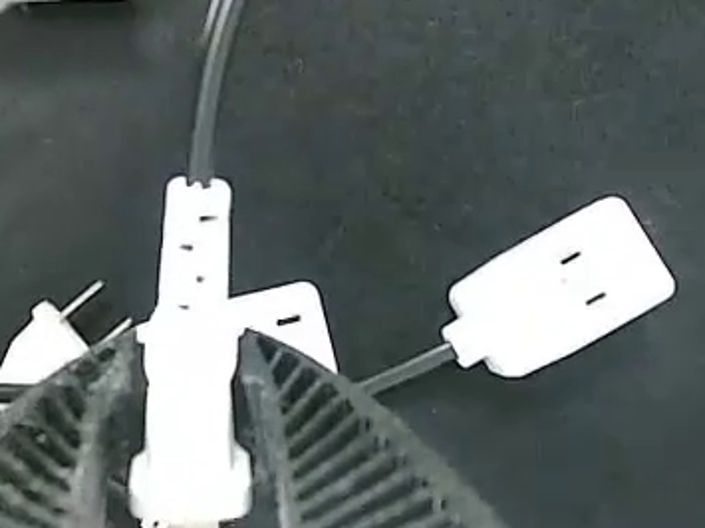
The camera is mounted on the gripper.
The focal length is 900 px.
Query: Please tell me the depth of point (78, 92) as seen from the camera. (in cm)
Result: 24.2 cm
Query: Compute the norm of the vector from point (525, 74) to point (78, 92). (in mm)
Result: 126 mm
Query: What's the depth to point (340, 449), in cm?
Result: 10.7 cm
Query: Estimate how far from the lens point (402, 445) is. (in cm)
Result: 10.6 cm
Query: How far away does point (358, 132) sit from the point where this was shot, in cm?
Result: 25.4 cm
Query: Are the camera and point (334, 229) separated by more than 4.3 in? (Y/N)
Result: Y
